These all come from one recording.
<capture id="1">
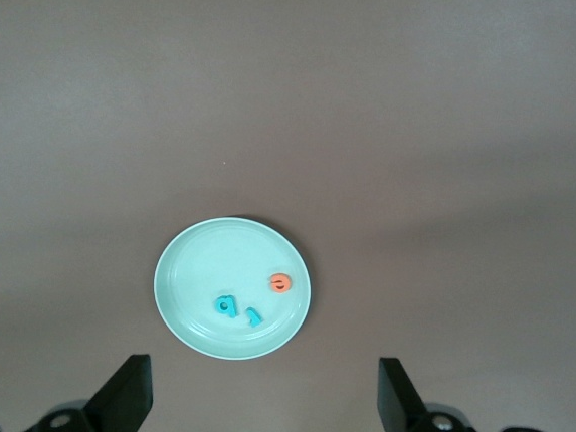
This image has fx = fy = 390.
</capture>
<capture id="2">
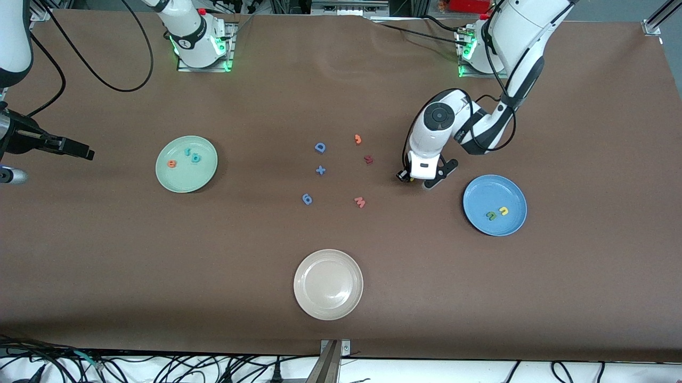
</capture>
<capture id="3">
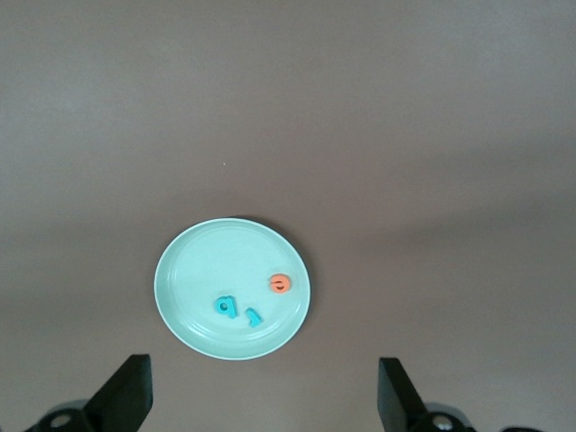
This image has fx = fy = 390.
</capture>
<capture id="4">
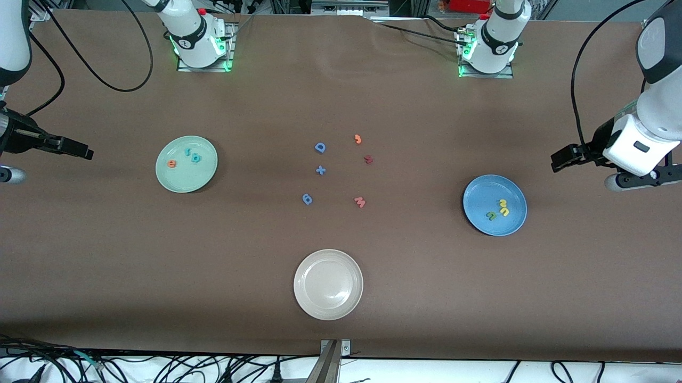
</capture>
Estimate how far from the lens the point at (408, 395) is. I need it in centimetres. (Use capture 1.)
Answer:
11.7
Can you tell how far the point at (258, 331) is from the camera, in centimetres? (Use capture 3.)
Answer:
52.6
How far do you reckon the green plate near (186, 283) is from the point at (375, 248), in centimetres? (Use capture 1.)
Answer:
25.0
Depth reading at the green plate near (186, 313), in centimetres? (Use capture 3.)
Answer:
52.1
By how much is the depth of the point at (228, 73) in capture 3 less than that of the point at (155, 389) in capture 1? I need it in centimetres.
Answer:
12.0
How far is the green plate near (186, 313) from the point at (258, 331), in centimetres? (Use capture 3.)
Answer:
10.0
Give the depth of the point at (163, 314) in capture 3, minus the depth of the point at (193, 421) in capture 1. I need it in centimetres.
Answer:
-7.7
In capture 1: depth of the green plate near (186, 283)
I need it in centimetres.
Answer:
51.1
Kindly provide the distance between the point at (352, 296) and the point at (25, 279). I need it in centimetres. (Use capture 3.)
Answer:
44.0
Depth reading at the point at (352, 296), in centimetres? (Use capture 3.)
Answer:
51.7
